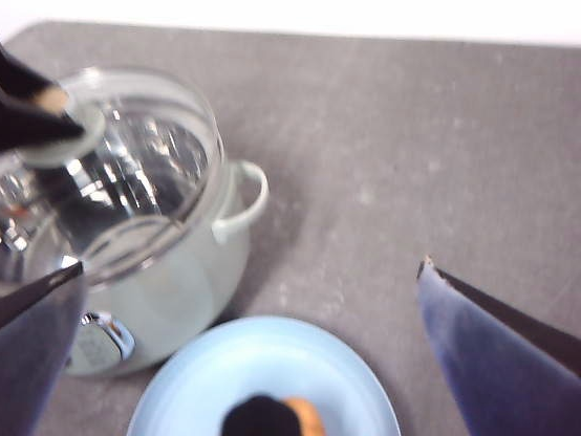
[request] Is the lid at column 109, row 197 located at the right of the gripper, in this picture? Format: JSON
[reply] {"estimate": false}
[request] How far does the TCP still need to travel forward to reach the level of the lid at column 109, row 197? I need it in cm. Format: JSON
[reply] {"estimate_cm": 34.3}
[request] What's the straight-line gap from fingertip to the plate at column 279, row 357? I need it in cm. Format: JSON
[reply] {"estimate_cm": 29.3}
